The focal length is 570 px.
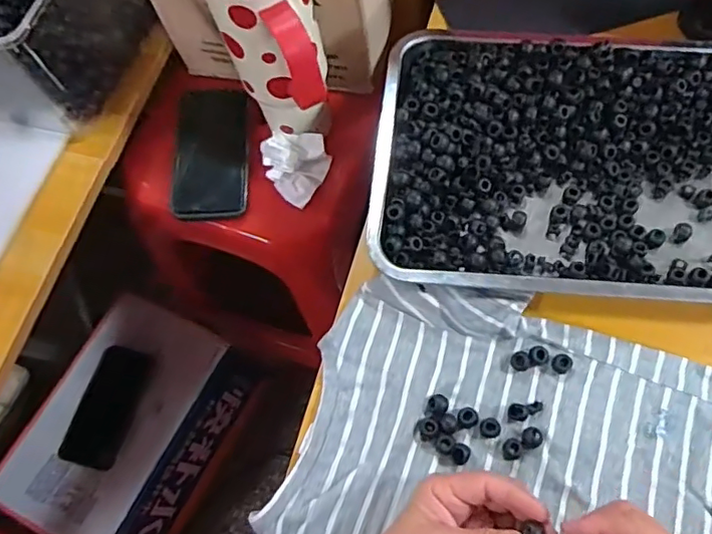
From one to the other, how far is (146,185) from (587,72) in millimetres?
478

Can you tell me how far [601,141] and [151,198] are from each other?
19.11 inches

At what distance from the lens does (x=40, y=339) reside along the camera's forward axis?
92.9 cm

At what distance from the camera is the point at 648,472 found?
0.397 metres

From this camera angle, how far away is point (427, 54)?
1.796 feet

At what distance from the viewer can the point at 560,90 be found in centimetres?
48.7

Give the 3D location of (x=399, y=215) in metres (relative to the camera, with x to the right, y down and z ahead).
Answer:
(0.036, -0.042, 0.470)

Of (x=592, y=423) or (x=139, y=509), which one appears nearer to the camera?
(x=592, y=423)

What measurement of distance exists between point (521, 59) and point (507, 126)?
0.230 feet

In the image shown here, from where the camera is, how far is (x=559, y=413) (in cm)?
42.1

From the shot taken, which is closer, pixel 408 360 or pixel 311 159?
pixel 408 360

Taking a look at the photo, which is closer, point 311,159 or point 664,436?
point 664,436

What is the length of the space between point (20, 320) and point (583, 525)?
52.0cm

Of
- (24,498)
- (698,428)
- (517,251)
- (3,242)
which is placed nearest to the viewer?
(698,428)

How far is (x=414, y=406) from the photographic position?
17.09 inches

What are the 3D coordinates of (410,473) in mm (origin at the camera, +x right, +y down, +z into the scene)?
(41, 155, 419)

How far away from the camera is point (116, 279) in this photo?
98.4cm

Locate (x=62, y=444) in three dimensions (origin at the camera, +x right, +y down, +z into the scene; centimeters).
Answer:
(-39.7, 24.3, 81.1)

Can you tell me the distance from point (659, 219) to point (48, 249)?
570 mm

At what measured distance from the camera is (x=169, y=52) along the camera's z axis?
27.37 inches

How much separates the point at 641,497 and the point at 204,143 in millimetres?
623

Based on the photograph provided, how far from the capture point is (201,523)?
3.010 ft

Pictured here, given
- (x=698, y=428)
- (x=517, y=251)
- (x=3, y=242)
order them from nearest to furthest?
(x=698, y=428) < (x=517, y=251) < (x=3, y=242)
